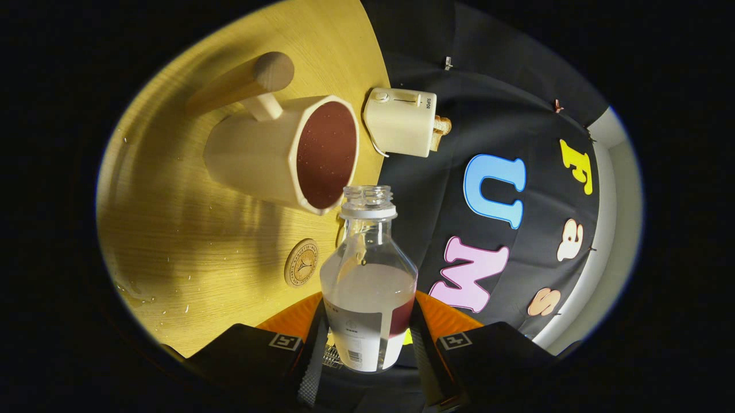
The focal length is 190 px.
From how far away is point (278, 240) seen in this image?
204 millimetres

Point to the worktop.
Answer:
(184, 230)

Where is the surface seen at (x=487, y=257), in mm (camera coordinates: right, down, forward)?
(456, 200, 634)

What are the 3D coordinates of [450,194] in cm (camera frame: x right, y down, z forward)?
(29.8, -8.5, 67.7)

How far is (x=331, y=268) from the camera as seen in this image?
0.102m

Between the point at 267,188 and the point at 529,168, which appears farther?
the point at 529,168

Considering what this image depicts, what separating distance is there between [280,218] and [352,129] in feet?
0.481

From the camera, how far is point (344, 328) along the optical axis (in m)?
0.096

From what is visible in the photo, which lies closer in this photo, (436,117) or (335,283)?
(335,283)

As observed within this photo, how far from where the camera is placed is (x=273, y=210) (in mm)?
193

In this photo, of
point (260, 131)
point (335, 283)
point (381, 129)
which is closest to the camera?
point (260, 131)

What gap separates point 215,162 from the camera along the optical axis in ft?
0.296

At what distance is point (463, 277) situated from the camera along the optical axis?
64.6 centimetres

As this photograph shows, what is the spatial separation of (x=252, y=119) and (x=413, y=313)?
16.8 centimetres

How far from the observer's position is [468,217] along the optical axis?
0.659m

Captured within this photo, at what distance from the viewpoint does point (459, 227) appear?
66.3 cm

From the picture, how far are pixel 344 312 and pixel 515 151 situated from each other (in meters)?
0.944

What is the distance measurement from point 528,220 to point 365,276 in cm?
84.8
